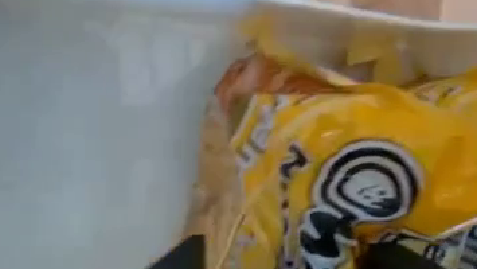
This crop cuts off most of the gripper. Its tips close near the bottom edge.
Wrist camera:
The yellow noodle packet located at (395,225) — left of the gripper or not? (yes/no)
Answer: No
Going by the picture from the wrist, should the gripper shift up or shift down to point at the yellow noodle packet located at (395,225)?
Answer: Up
